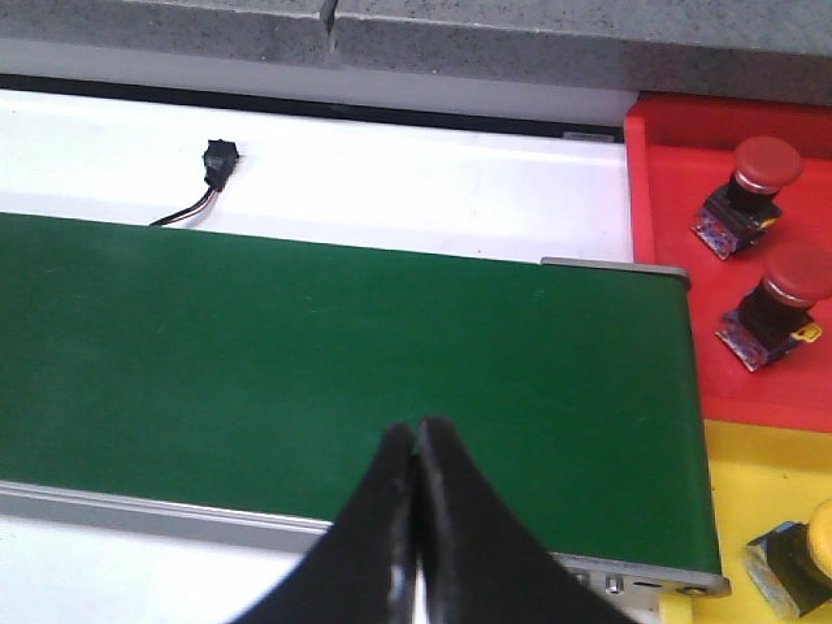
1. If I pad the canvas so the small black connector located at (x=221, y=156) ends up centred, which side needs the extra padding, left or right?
left
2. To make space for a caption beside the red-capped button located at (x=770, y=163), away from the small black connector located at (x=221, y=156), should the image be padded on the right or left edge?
right
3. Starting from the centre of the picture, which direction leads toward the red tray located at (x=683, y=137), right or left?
right
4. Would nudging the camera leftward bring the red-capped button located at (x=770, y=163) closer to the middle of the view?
no
